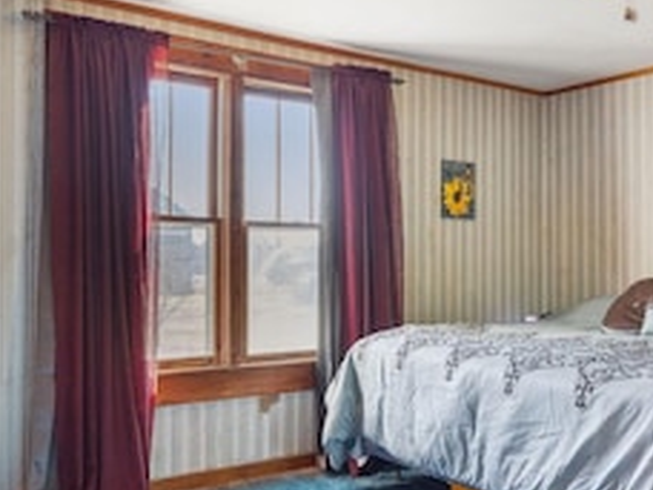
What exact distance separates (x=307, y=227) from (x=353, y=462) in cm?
134

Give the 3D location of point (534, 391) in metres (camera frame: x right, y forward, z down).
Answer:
(0.80, 2.93, 0.56)

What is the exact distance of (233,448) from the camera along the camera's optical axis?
423 cm

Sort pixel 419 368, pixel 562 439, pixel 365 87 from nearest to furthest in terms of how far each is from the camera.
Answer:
pixel 562 439 < pixel 419 368 < pixel 365 87

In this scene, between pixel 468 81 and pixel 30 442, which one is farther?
pixel 468 81

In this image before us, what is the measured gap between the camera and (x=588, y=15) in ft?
12.5

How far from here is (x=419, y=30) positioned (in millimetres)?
4169

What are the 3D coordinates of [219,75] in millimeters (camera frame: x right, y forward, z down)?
(-545, 4255, -886)

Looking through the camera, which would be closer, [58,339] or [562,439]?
[562,439]

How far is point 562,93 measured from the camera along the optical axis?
5.45 metres

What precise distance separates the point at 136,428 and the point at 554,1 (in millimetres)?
2763

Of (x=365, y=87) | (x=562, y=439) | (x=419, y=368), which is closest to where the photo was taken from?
(x=562, y=439)

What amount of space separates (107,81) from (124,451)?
66.4 inches

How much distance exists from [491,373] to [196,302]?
174 centimetres

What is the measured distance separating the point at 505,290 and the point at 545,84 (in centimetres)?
145

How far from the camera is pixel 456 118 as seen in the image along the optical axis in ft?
16.8

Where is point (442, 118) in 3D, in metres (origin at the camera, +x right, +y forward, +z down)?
(0.77, 5.06, -0.81)

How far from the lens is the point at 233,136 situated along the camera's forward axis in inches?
169

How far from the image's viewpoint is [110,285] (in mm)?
3667

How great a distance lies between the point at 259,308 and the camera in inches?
174

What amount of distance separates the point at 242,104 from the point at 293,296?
111cm

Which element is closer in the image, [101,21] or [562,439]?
[562,439]

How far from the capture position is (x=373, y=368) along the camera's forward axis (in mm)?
3859
